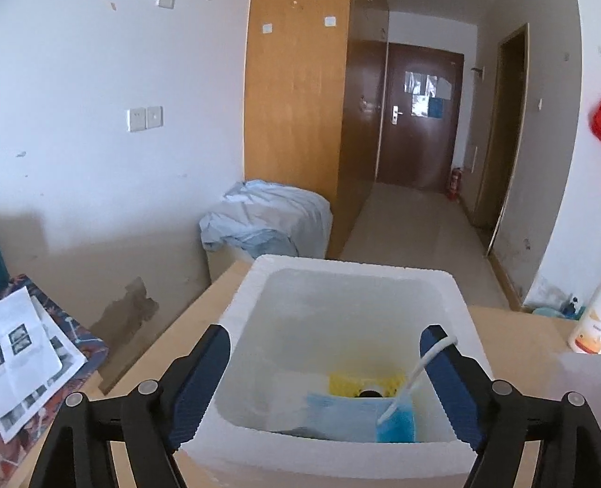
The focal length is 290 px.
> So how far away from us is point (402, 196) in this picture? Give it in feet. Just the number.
11.2
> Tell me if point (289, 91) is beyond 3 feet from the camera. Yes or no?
yes
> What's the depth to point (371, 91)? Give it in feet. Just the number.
7.5
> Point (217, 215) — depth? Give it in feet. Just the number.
4.5
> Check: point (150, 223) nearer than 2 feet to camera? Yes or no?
no
